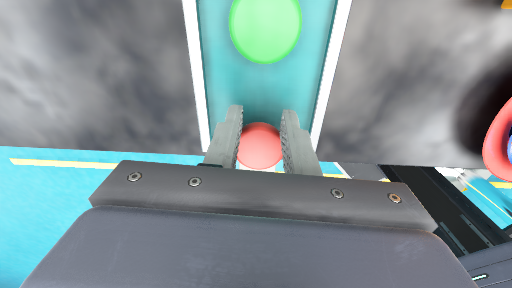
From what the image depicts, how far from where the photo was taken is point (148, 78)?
0.657 feet

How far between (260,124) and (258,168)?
4.1 cm

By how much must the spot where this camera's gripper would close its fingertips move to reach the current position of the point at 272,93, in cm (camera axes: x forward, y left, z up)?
(0.8, -0.9, 2.2)

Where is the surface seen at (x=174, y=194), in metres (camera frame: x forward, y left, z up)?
(0.066, 0.026, -0.016)

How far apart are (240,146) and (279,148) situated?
0.105ft

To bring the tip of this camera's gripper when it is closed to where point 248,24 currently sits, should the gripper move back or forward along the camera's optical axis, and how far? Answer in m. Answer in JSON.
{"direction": "back", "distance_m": 0.043}

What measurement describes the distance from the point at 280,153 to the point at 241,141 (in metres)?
0.034

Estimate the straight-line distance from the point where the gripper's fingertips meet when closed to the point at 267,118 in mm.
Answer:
22

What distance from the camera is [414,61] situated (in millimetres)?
184

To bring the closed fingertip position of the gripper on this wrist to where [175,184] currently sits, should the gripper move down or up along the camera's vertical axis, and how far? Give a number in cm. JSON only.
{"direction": "down", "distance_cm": 3.4}

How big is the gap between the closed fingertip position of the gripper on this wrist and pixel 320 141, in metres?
0.101

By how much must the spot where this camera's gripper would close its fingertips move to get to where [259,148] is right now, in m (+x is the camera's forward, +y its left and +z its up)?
(0.005, 0.002, -0.024)

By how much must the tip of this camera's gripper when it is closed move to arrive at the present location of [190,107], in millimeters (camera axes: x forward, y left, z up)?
(53, 74, 18)

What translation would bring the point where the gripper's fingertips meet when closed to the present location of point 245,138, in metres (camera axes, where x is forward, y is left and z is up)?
(0.000, 0.013, -0.016)

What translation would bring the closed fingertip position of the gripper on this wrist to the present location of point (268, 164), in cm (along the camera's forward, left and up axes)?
(1.4, -0.6, -3.8)

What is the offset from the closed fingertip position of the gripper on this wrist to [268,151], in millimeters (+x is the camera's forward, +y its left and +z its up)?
(6, -6, -26)

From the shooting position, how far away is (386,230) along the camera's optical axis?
0.062m

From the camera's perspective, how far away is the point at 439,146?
9.13 inches

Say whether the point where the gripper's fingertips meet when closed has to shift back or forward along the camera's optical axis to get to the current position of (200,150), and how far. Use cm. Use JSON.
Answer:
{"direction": "forward", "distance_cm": 8.3}

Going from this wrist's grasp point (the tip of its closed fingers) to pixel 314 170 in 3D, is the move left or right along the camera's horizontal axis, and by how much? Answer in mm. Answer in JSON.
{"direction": "right", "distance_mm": 24}
